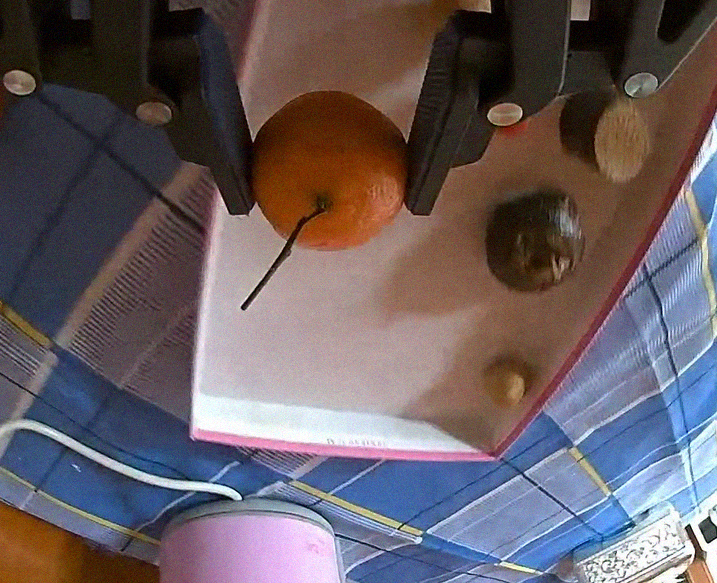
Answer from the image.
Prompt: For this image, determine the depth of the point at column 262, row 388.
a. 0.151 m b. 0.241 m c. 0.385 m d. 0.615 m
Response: b. 0.241 m

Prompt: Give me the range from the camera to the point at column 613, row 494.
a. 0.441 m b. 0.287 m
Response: a. 0.441 m

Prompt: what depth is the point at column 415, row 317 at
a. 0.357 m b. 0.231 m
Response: b. 0.231 m

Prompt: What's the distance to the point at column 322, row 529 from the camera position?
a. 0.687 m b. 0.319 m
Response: b. 0.319 m

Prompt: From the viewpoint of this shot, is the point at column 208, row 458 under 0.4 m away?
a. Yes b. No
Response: a. Yes

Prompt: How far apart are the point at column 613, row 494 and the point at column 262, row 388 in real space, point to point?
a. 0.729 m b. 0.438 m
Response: b. 0.438 m

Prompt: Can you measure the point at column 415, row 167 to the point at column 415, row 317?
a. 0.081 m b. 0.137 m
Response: b. 0.137 m

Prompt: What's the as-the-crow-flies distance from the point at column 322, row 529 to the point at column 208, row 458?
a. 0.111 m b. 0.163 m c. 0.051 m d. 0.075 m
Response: a. 0.111 m

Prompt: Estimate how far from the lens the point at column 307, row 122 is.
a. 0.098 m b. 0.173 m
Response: a. 0.098 m

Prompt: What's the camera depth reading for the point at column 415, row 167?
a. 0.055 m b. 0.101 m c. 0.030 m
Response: b. 0.101 m

